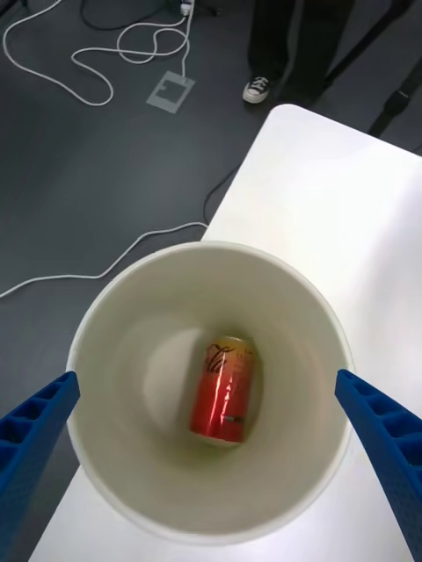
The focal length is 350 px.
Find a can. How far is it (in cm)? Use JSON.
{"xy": [227, 387], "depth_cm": 37.7}
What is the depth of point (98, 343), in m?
0.277
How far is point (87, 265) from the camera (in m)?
1.305
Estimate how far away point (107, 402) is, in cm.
29.3
